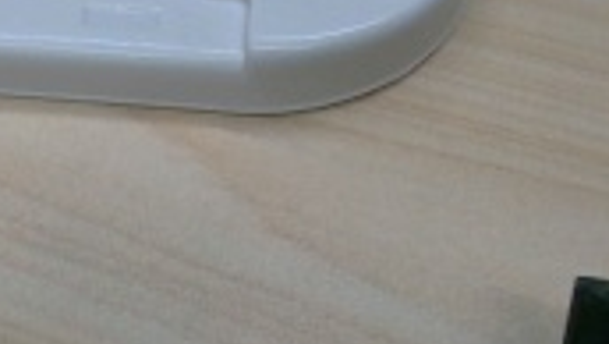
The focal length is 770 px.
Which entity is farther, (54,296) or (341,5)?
(341,5)

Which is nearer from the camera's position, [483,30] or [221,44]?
[221,44]

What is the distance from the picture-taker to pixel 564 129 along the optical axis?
0.135 meters

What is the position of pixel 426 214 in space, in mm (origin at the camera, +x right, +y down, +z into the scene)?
(18, 7, 122)

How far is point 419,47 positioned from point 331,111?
0.056ft

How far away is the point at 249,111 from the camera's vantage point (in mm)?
125

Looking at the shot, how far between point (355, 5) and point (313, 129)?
0.065ft

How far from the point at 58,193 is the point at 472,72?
72mm

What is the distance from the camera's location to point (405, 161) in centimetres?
12.7

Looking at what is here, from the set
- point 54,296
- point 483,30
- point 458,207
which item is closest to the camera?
point 54,296

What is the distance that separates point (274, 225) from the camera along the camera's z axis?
11.6cm

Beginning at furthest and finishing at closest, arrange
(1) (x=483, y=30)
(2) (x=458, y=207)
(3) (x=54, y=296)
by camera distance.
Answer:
(1) (x=483, y=30) > (2) (x=458, y=207) > (3) (x=54, y=296)

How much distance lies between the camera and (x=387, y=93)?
134 millimetres

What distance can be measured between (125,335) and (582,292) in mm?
55

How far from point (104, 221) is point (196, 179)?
1.6 centimetres

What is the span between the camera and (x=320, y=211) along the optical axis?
119 millimetres

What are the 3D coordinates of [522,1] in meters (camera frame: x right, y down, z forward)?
(0.037, -0.029, 0.151)

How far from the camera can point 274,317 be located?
108 mm

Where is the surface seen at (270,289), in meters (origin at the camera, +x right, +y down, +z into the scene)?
(-0.005, 0.017, 0.110)

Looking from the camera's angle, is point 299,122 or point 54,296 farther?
point 299,122

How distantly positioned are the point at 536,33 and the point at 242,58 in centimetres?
5.6

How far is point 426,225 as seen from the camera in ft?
0.396

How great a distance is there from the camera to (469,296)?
0.115 metres
